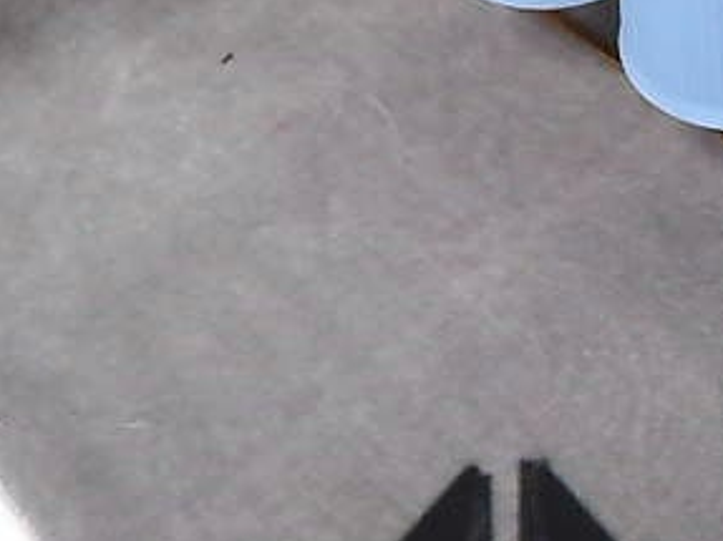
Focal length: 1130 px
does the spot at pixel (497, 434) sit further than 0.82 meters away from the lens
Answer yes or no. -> no
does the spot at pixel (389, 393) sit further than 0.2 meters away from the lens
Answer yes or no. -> yes
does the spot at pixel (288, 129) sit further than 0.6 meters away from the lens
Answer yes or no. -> no
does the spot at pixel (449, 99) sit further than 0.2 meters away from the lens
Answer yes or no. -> yes
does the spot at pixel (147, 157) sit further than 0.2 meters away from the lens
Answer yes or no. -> yes
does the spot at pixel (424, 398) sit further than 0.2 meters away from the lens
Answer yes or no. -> yes
